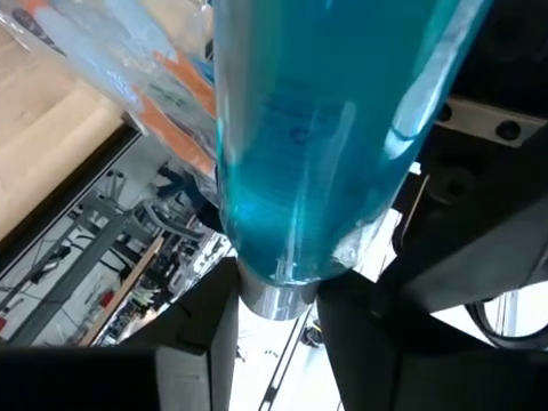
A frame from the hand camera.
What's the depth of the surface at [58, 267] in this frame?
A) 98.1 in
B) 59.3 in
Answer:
A) 98.1 in
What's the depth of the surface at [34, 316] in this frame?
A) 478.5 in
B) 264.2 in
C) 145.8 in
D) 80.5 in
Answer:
D) 80.5 in
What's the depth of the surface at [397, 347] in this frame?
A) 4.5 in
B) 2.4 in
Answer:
B) 2.4 in
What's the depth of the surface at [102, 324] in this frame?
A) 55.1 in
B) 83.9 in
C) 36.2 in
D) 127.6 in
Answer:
B) 83.9 in
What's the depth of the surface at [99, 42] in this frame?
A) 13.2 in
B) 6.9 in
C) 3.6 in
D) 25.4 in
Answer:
B) 6.9 in
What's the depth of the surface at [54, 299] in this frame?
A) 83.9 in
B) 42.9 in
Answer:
A) 83.9 in
